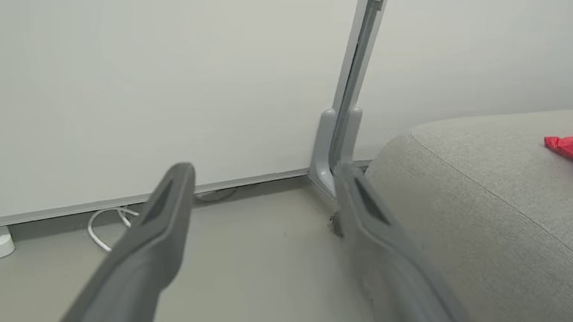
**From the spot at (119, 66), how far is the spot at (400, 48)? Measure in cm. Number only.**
61.5

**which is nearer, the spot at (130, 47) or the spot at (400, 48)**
spot at (130, 47)

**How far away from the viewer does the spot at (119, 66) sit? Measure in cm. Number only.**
60.1

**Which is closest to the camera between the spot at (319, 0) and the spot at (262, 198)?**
spot at (319, 0)

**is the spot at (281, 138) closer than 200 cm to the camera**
yep

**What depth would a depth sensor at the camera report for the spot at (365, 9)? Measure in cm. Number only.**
77.2

